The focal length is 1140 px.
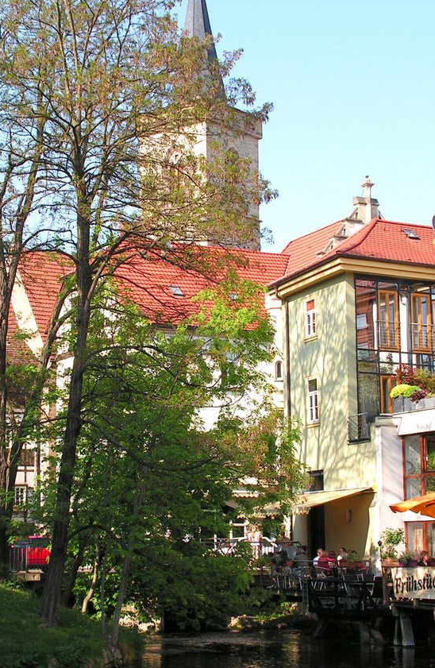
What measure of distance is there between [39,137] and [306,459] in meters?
18.1

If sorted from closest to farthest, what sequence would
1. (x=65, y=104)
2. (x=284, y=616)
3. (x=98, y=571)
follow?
(x=65, y=104), (x=98, y=571), (x=284, y=616)

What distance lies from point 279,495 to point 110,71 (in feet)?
41.8

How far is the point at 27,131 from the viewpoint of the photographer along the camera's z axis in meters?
25.4

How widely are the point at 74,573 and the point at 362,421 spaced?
38.8 feet

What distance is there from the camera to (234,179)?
82.1 ft

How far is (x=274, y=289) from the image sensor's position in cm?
4195

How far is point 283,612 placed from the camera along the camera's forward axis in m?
34.7

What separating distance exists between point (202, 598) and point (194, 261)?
7.72 m

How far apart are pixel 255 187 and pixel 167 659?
1106 cm

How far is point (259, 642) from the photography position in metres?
30.3

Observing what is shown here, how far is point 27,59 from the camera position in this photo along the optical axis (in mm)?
24390

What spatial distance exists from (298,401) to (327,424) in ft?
8.59

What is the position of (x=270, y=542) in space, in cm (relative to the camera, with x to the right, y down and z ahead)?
(167, 660, 3620)

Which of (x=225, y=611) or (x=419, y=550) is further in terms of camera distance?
(x=419, y=550)

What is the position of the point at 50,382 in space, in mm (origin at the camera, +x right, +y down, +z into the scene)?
(-4077, 1182, 27919)

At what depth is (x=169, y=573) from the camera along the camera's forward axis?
2543 centimetres

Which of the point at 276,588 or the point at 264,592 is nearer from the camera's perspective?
the point at 264,592

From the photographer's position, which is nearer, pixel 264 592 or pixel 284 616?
pixel 264 592

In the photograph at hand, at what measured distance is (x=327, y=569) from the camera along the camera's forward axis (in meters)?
31.3

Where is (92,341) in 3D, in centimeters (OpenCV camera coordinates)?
(-306, 19, 2805)

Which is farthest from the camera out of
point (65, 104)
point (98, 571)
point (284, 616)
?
point (284, 616)

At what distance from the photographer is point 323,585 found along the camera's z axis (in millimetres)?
29942
